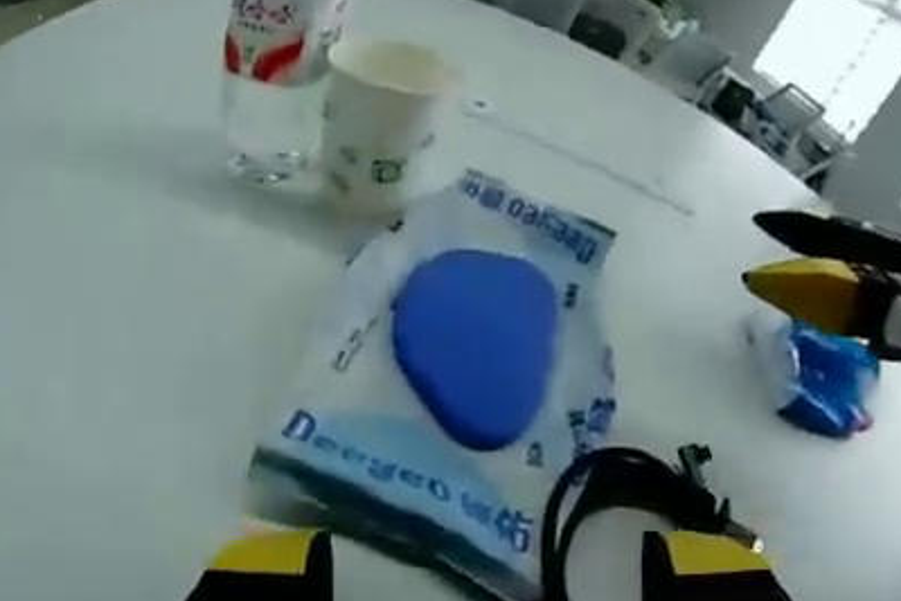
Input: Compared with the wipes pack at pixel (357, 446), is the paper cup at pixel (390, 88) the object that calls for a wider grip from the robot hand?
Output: No.
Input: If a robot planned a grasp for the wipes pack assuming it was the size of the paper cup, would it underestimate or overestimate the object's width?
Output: Underestimate.
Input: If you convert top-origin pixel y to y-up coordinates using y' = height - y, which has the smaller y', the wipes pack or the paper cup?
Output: The wipes pack.
